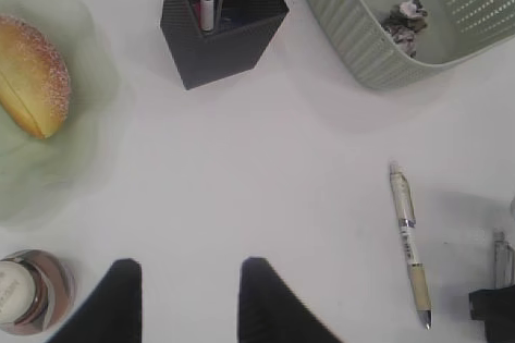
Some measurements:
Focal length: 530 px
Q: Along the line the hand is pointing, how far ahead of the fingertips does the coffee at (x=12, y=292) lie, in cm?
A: approx. 13.7 cm
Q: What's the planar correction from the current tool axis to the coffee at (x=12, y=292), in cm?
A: 9.2 cm left and 9.5 cm down
